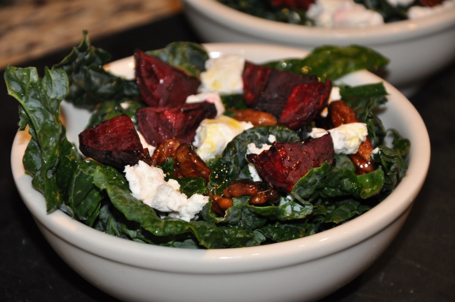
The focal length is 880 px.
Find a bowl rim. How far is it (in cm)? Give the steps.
Pixel: (243, 253)
Opposite edges: (49, 231), (421, 183)
Size in the image = √((421 - 49)² + (231 - 183)²) = 375 px
Actual size ≈ 13.2 cm
Distance from the camera = focal length × actual size / size in the image = 880 × 13.2 / 375 = 31.0 cm
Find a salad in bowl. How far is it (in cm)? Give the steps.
Pixel: (209, 142)
Opposite edges: (21, 128), (409, 150)
Size in the image = √((409 - 21)² + (150 - 128)²) = 389 px
Actual size ≈ 15.3 cm
Distance from the camera = focal length × actual size / size in the image = 880 × 15.3 / 389 = 34.6 cm
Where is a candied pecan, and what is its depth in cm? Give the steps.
Pixel: (365, 148)
Opposite edges: (336, 101), (370, 171)
Size in the image = √((370 - 336)² + (171 - 101)²) = 78 px
Actual size ≈ 3.2 cm
Distance from the camera = focal length × actual size / size in the image = 880 × 3.2 / 78 = 36.1 cm
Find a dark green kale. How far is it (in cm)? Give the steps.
Pixel: (333, 61)
Opposite edges: (265, 65), (386, 57)
Size in the image = √((386 - 265)² + (65 - 57)²) = 121 px
Actual size ≈ 5.8 cm
Distance from the camera = focal length × actual size / size in the image = 880 × 5.8 / 121 = 42.2 cm
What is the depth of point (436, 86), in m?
0.502
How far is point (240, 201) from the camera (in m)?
0.325
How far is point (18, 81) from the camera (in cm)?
34.0
